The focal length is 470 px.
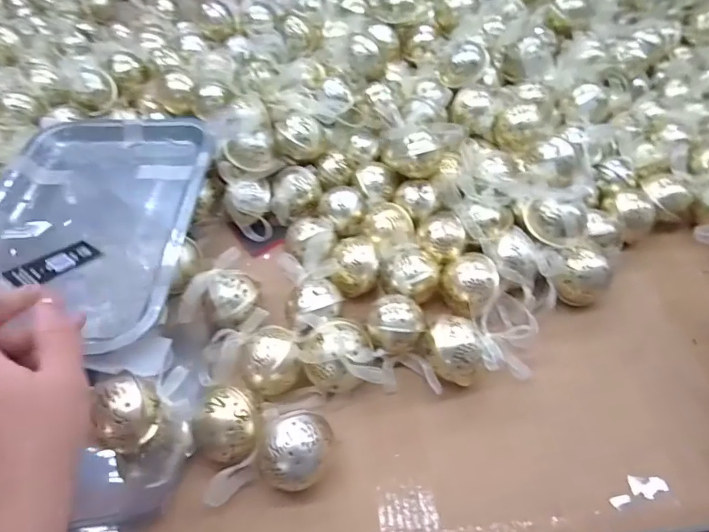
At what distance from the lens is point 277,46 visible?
24.96 inches

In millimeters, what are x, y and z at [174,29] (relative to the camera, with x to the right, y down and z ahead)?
(-313, -409, 809)

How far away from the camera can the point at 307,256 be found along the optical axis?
455 mm

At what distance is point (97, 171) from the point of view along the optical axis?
0.524 meters

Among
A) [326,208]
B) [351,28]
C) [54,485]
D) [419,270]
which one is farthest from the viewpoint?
[351,28]

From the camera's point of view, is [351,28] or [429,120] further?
[351,28]

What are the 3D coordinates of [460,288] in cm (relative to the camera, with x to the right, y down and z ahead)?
(9.8, 2.1, 43.3)

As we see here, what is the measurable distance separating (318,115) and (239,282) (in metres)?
0.214

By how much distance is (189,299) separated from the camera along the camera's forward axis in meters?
0.422

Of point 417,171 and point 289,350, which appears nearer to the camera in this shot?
point 289,350

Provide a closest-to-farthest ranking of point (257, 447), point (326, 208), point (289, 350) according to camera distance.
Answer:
point (257, 447), point (289, 350), point (326, 208)

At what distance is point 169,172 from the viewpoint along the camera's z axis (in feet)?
1.707

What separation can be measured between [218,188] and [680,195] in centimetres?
50.2

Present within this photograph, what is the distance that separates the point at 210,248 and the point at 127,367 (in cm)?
17.7

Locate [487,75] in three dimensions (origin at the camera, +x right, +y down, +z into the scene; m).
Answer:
(0.165, -0.236, 0.577)

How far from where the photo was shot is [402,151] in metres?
0.500

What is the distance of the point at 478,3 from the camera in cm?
60.2

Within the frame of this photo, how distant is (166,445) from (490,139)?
46.3 cm

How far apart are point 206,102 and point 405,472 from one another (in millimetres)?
482

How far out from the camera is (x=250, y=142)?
508 millimetres

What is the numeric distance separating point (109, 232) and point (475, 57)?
43.8 centimetres

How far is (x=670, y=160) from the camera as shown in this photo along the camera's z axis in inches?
20.44

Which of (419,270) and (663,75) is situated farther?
(663,75)
